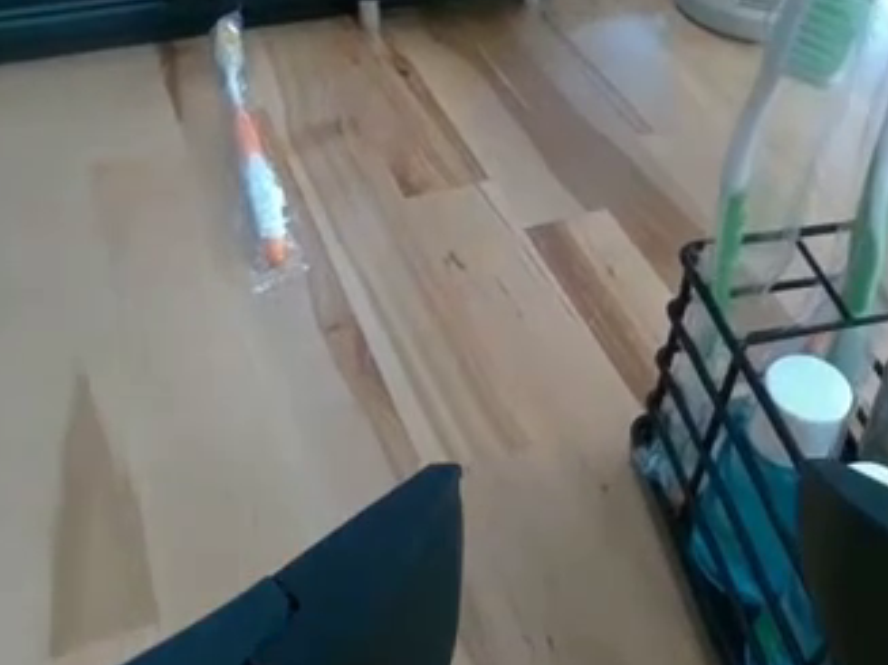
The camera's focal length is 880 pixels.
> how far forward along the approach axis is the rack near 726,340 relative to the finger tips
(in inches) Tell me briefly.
4.7 inches in the pointing direction.
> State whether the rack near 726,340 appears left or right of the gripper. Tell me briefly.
From what I can see, right.
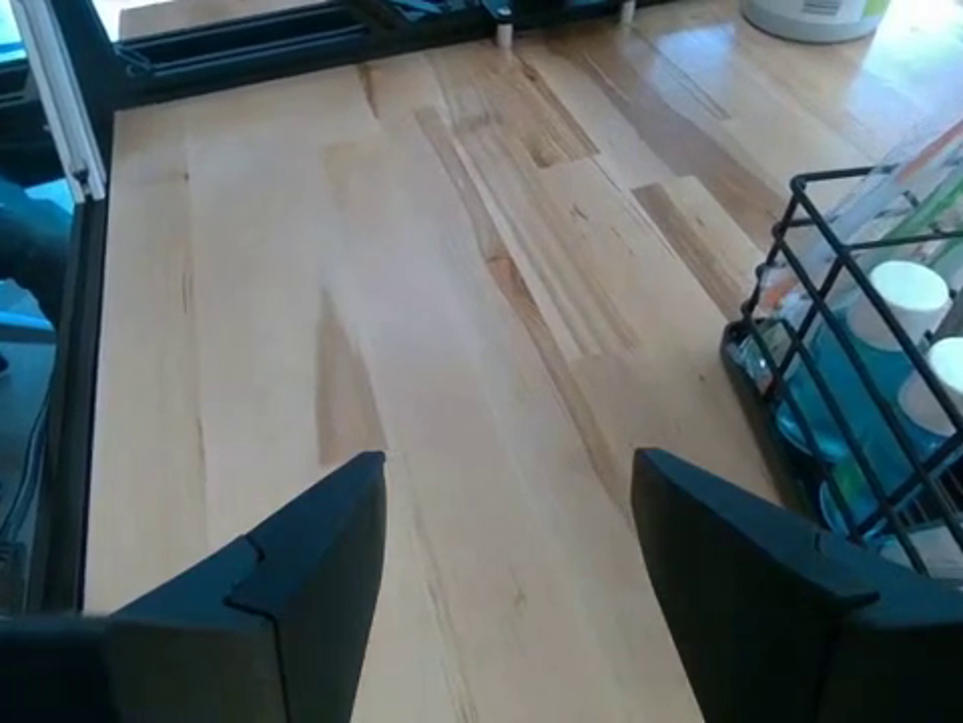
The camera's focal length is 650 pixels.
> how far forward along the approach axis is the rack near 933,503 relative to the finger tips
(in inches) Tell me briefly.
2.6 inches in the pointing direction.
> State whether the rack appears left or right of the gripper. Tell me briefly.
From what I can see, right.
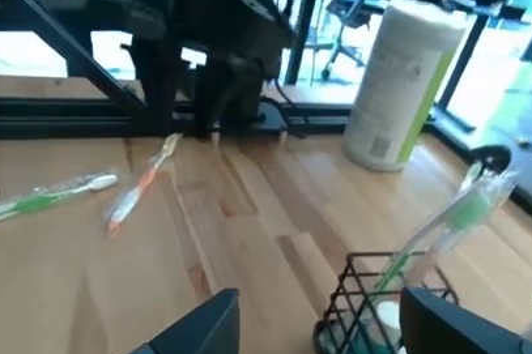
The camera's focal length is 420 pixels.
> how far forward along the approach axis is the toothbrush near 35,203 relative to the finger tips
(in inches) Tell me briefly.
12.2 inches in the pointing direction.
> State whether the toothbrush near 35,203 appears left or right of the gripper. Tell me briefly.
From what I can see, left.
